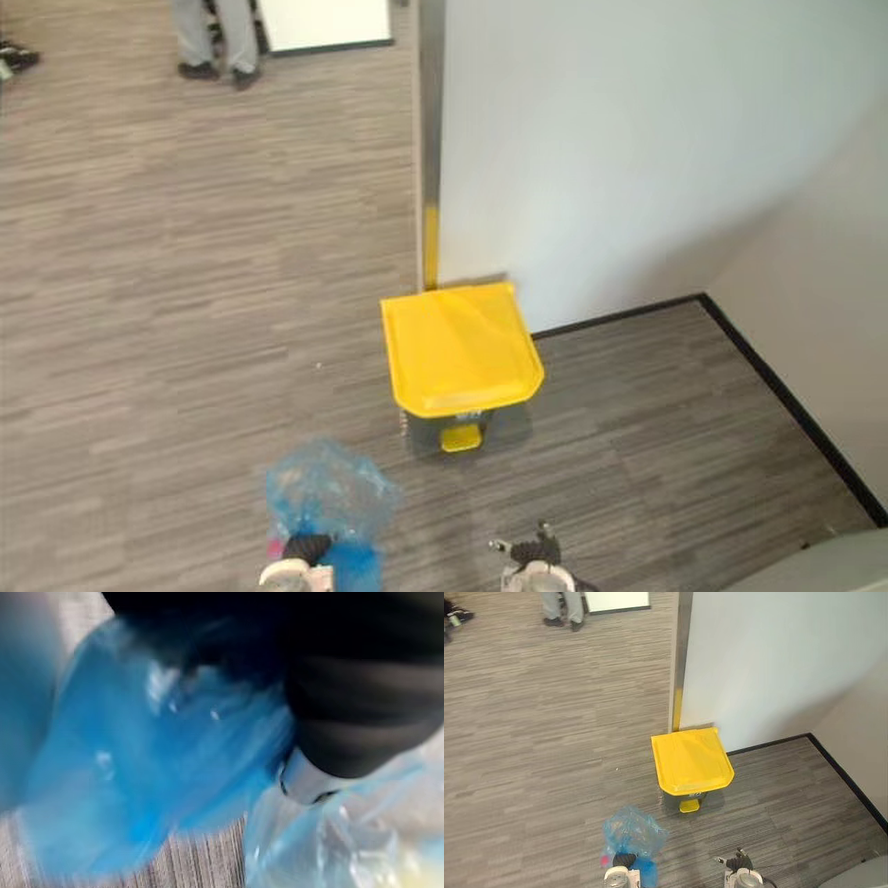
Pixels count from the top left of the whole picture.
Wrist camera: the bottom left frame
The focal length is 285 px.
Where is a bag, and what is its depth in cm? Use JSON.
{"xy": [165, 755], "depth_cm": 8.7}
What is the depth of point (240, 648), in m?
0.069
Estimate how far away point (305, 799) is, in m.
0.099
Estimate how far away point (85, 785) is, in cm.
9.5
